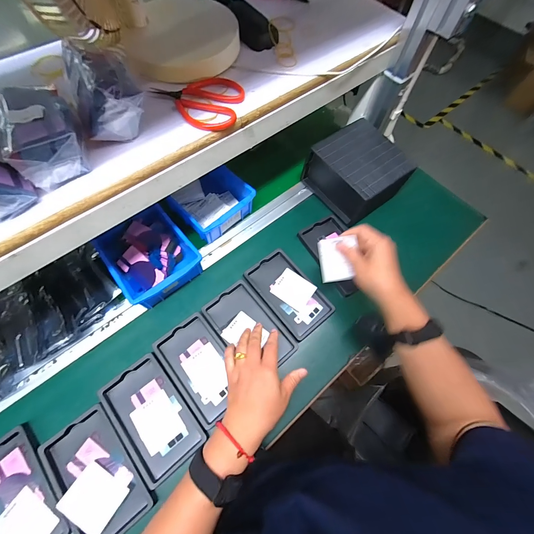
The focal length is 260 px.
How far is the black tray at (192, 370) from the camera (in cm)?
42.7
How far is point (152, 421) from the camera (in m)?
0.39
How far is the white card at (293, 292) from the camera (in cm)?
49.2
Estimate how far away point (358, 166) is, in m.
0.51
